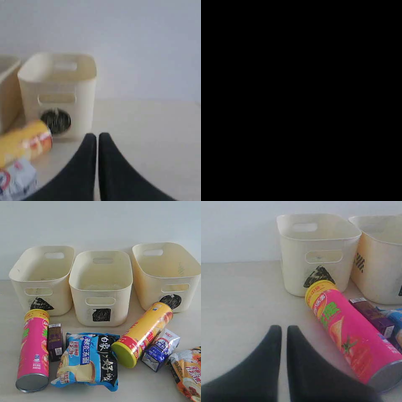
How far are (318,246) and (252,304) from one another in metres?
0.195

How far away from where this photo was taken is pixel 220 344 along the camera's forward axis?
14.32 inches

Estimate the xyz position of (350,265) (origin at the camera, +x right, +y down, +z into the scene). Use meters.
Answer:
(0.112, -0.082, 0.477)

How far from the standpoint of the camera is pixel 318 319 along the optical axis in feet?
1.419

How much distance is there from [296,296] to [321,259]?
0.342 ft

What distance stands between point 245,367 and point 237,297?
17.25 inches

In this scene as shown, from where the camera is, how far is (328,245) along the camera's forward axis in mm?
413

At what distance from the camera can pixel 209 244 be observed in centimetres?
60.2

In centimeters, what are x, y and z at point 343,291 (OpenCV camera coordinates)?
(10.5, -2.6, 52.1)

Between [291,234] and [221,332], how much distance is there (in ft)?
1.246

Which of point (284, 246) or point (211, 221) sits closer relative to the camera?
point (284, 246)

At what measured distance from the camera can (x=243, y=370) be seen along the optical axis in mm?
68

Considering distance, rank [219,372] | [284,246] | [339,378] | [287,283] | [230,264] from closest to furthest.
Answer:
1. [339,378]
2. [219,372]
3. [284,246]
4. [287,283]
5. [230,264]

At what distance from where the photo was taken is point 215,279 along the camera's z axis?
55.6 centimetres

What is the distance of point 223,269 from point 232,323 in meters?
0.261

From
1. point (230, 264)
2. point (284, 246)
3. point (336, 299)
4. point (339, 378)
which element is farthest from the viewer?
point (230, 264)

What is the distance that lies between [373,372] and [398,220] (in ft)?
1.667

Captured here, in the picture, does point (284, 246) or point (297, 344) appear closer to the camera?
point (297, 344)

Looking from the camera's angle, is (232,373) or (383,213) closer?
(232,373)

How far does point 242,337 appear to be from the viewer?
1.247ft

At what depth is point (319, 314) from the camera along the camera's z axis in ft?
1.267

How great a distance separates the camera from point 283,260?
0.463m

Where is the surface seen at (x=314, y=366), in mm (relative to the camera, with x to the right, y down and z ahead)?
(5, 22, 73)
